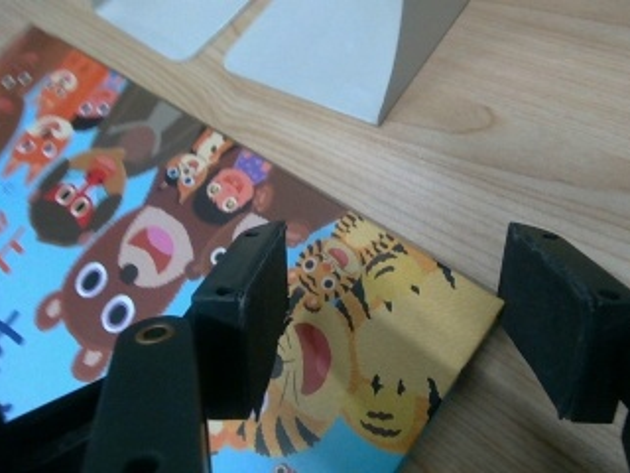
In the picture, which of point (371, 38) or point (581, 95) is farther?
point (371, 38)

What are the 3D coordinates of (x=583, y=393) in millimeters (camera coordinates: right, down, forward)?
(44, 25, 66)

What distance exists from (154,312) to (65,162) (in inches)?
3.32

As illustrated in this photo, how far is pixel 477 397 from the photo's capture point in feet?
0.333

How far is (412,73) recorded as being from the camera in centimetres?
14.6

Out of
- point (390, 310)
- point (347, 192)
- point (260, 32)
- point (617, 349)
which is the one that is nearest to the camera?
point (617, 349)

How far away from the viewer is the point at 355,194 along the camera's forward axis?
0.137 meters

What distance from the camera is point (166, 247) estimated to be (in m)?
0.140

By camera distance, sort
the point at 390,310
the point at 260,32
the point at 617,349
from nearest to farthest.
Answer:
the point at 617,349 → the point at 390,310 → the point at 260,32

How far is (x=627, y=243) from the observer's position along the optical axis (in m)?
0.103

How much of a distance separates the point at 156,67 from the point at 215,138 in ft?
0.239

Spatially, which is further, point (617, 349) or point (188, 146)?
point (188, 146)

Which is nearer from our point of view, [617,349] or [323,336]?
[617,349]

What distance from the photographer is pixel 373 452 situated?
9.5 centimetres

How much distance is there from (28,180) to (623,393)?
203mm

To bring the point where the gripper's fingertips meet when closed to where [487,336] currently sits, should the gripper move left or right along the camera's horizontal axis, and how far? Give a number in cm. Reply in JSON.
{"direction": "right", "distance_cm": 2.3}

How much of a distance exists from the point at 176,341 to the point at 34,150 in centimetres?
16.2

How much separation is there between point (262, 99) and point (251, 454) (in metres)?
0.124

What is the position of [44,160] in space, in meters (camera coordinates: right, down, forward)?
(-0.108, -0.030, 0.180)

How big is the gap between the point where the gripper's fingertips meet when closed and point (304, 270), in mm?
23

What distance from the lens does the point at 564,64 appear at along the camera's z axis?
131mm

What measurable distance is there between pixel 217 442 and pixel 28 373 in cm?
7.2

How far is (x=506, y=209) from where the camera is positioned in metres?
0.118

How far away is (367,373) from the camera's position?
103 millimetres

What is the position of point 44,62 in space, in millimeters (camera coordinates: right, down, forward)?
(-128, -83, 214)

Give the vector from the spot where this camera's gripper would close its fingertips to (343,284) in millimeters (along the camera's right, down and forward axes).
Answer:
(-11, 6, 3)

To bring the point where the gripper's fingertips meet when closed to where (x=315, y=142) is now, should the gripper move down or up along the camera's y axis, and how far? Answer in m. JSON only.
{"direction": "up", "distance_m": 0.039}
